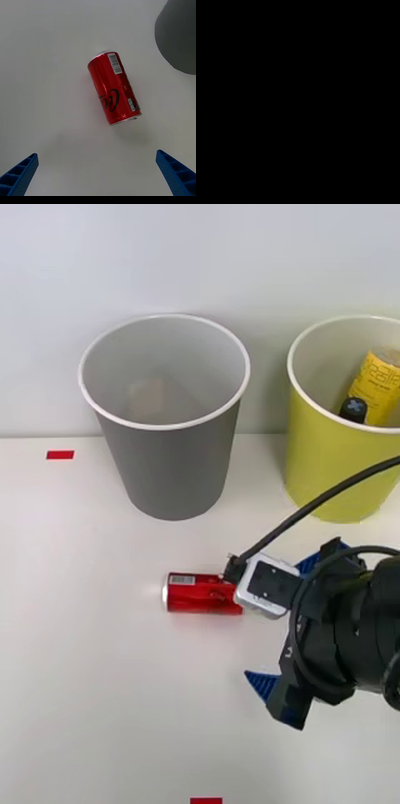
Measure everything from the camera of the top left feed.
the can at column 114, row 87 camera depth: 0.22 m
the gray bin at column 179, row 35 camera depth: 0.26 m
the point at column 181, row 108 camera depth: 0.29 m
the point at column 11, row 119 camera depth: 0.24 m
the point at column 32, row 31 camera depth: 0.28 m
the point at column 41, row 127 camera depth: 0.24 m
